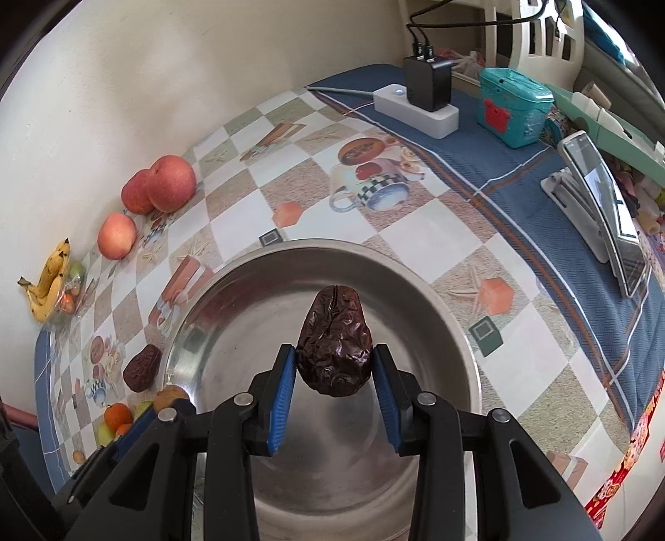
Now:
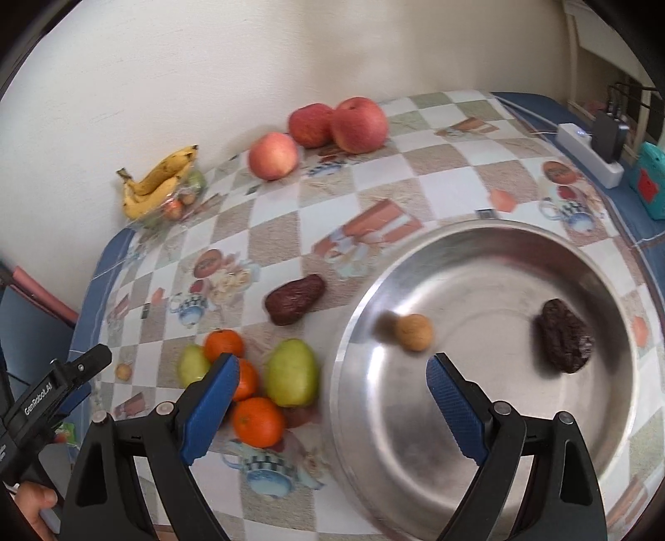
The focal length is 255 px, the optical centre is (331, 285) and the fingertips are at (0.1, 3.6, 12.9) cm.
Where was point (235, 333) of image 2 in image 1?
[122, 404]
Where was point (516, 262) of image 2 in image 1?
[301, 280]
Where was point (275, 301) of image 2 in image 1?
[128, 375]
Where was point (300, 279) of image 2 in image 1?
[141, 351]
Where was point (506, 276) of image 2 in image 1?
[288, 297]
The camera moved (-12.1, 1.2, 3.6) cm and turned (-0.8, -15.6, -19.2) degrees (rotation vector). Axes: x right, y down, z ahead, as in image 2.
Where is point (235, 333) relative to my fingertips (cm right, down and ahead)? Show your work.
Match in image 1: (122, 404)
Lens distortion: too large to triangulate
Depth by eye: about 21.1 cm
Right of the camera: about -8.4 cm
Down from the camera: about 4.2 cm
From the fingertips = (right, down, depth) - fingertips = (-8.4, 4.2, 21.1) - (0.1, 3.6, 12.9) = (-8.5, 0.6, 8.2) cm
If I closed now, would that point be between the fingertips? no
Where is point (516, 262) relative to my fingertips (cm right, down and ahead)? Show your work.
Match in image 1: (301, 280)
Lens distortion: too large to triangulate
Depth by eye: about 16.4 cm
Right of the camera: about 14.8 cm
Down from the camera: about -1.8 cm
From the fingertips = (right, down, depth) - fingertips = (14.8, -1.8, 16.4) - (0.1, 3.6, 12.9) = (14.7, -5.4, 3.5) cm
If I closed now, would that point be between the fingertips? no
